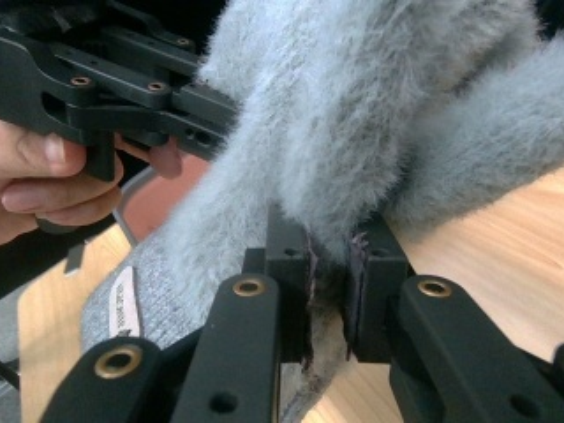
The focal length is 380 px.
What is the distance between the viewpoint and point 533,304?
261mm

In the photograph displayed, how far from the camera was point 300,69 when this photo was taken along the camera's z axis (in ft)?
0.29

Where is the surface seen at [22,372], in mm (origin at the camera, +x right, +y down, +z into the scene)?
(-259, 161, 379)

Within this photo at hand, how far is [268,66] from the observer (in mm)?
92

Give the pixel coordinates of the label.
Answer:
(124, 298)

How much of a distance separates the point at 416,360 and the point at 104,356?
5.2 centimetres

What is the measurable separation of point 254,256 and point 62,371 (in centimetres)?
36.7

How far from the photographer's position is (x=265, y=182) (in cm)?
10.0

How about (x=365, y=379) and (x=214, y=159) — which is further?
(x=365, y=379)

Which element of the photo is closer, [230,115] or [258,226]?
[258,226]

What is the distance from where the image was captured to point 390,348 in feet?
0.25

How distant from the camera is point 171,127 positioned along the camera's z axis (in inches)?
5.33

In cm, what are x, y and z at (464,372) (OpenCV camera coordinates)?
(2.4, 2.1, 5.0)

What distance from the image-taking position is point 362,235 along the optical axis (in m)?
0.09

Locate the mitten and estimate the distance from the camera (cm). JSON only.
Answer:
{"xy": [342, 152], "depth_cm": 8.5}

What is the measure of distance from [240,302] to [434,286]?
0.120 feet

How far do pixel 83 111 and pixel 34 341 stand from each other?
384 mm

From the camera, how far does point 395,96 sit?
82 millimetres

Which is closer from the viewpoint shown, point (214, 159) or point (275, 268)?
point (275, 268)
